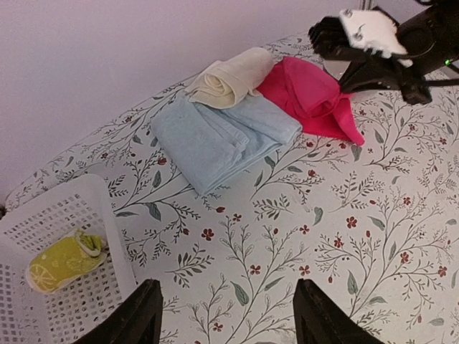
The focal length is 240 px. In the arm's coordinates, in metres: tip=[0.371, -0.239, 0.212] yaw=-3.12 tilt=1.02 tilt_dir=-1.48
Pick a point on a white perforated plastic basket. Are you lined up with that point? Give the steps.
White perforated plastic basket: pixel (59, 317)
Where the gripper would land if it went straight down: (247, 303)
Gap right in the image ≈ -0.281 m
Gap up in the image ≈ -0.052 m
Image right, in the arm's axes = (cos(yaw), sin(yaw)) = (cos(-3.12), sin(-3.12)) = (-1.000, -0.022)
Image up, in the arm's axes = (-sin(yaw), cos(yaw)) = (0.022, -1.000)
Move = gap right * image right + gap up * image up = -0.281 * (-1.000, -0.022) + (-0.052) * (0.022, -1.000) = (0.280, 0.058) m
New position = tip + move = (0.371, -0.239) + (0.280, 0.058) = (0.651, -0.181) m
Distance to move = sqrt(0.280^2 + 0.058^2) = 0.286 m
Lined up (within 0.02 m)? 0.286 >= 0.02, so no
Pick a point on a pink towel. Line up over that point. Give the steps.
Pink towel: pixel (297, 85)
Where the gripper would land if it went straight down: (247, 303)
Gap right in the image ≈ 0.099 m
Gap up in the image ≈ 0.313 m
Image right, in the arm's axes = (cos(yaw), sin(yaw)) = (cos(-3.12), sin(-3.12)) = (-1.000, -0.022)
Image up, in the arm's axes = (-sin(yaw), cos(yaw)) = (0.022, -1.000)
Move = gap right * image right + gap up * image up = 0.099 * (-1.000, -0.022) + 0.313 * (0.022, -1.000) = (-0.092, -0.315) m
New position = tip + move = (0.371, -0.239) + (-0.092, -0.315) = (0.279, -0.554) m
Distance to move = sqrt((-0.092)^2 + (-0.315)^2) = 0.328 m
Lined up before the move (within 0.02 m)? 0.328 >= 0.02, so no
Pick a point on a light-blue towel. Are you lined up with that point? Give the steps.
Light-blue towel: pixel (211, 143)
Where the gripper would land if it went straight down: (247, 303)
Gap right in the image ≈ -0.046 m
Gap up in the image ≈ 0.227 m
Image right, in the arm's axes = (cos(yaw), sin(yaw)) = (cos(-3.12), sin(-3.12)) = (-1.000, -0.022)
Image up, in the arm's axes = (-sin(yaw), cos(yaw)) = (0.022, -1.000)
Move = gap right * image right + gap up * image up = -0.046 * (-1.000, -0.022) + 0.227 * (0.022, -1.000) = (0.051, -0.226) m
New position = tip + move = (0.371, -0.239) + (0.051, -0.226) = (0.422, -0.465) m
Distance to move = sqrt(0.051^2 + (-0.226)^2) = 0.232 m
Lined up (within 0.02 m)? 0.232 >= 0.02, so no
